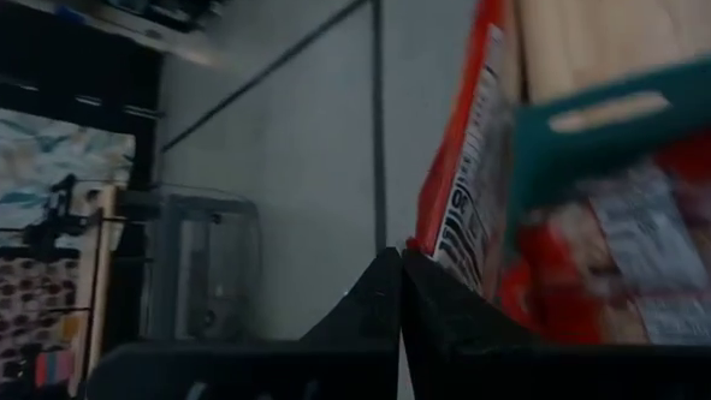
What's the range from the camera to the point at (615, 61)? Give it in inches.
approximately 11.8 in
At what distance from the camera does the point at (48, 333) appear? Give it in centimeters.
approximately 219.7 cm
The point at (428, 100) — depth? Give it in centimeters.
approximately 159.6 cm
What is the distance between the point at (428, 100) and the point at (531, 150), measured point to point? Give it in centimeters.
approximately 140.4 cm
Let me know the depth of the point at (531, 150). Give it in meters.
approximately 0.256 m
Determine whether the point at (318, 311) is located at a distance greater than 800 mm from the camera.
yes
